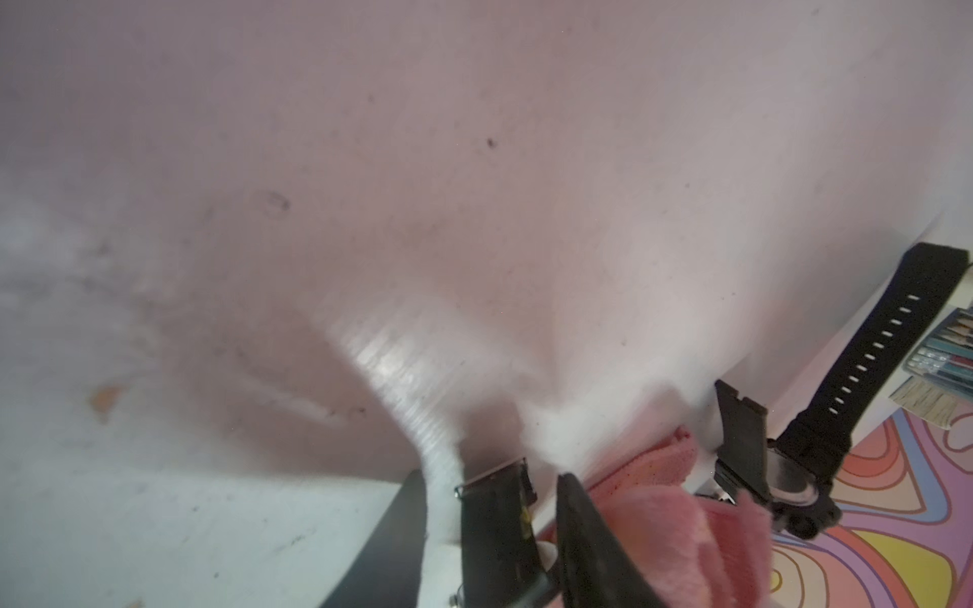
Relative to the chunky black watch at [785, 469], which way, right or left in the camera view, is the gripper's sideways misalignment?
1: right
2: left

2

If the chunky black watch at [785, 469] gets towed away from the middle of the image, which side goes last, right or left?
1: left
2: right

1

